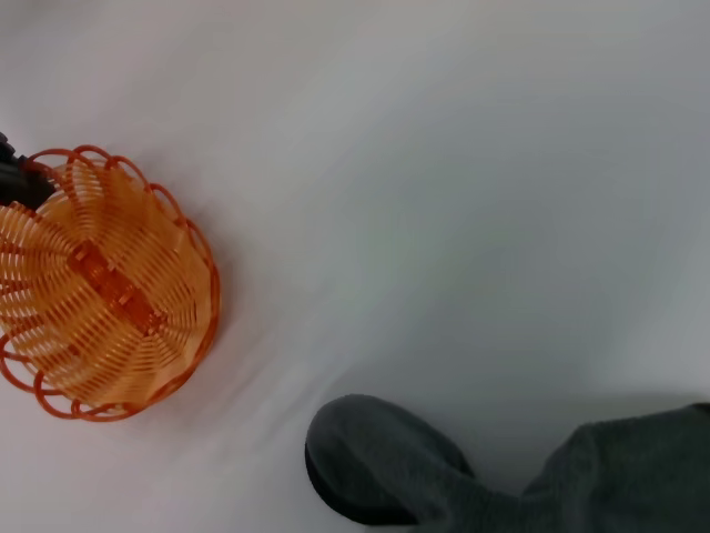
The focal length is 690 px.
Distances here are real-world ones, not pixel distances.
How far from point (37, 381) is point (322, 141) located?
0.189m

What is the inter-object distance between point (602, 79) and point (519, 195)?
0.074m

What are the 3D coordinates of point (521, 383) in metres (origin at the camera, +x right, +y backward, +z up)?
(0.089, -0.333, -0.059)

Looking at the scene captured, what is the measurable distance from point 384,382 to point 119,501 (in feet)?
0.473

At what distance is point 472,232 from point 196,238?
0.142 meters

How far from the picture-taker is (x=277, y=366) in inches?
13.65

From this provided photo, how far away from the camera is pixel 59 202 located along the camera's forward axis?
1.169 ft

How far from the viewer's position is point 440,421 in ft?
1.094

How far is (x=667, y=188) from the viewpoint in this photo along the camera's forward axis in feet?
1.117

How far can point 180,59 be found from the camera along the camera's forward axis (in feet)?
1.260

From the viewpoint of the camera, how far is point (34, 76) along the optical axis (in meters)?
0.396

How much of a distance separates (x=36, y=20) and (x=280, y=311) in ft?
0.738

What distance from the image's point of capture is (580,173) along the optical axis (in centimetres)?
34.6

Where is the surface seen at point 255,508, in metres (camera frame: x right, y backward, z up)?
(-0.039, -0.336, -0.120)

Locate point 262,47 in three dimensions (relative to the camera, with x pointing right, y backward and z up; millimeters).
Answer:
(-40, -377, 116)

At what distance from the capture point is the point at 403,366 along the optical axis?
0.339 m

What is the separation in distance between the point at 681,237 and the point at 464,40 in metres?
0.147

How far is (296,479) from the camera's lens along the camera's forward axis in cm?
33.6
